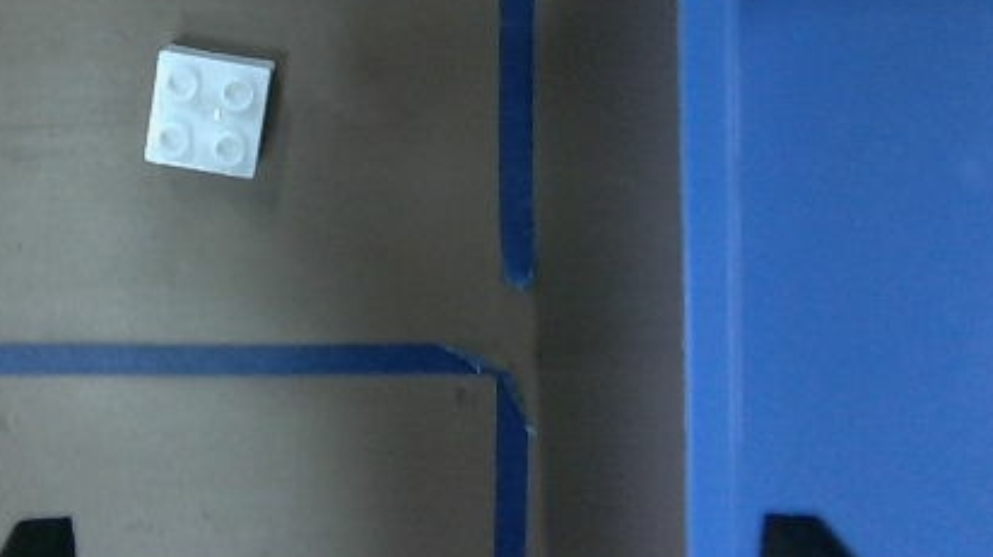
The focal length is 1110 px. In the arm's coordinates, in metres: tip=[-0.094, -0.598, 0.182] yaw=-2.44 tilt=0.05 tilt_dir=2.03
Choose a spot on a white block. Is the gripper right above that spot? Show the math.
White block: pixel (210, 97)
Spot straight below the gripper: (385, 222)
Error right in the image ~ -0.050 m
Error up in the image ~ 0.040 m
Image right, in the arm's axes = (cos(yaw), sin(yaw)) = (cos(-2.44), sin(-2.44)) = (-0.764, -0.645)
Image up, in the arm's axes = (-sin(yaw), cos(yaw)) = (0.645, -0.764)
Move = error right * image right + error up * image up = -0.050 * (-0.764, -0.645) + 0.040 * (0.645, -0.764) = (0.064, 0.002) m
New position = tip + move = (-0.094, -0.598) + (0.064, 0.002) = (-0.030, -0.596) m
Distance to move = sqrt(0.064**2 + 0.002**2) = 0.064 m
Lined up (within 0.02 m)? 0.064 >= 0.02, so no
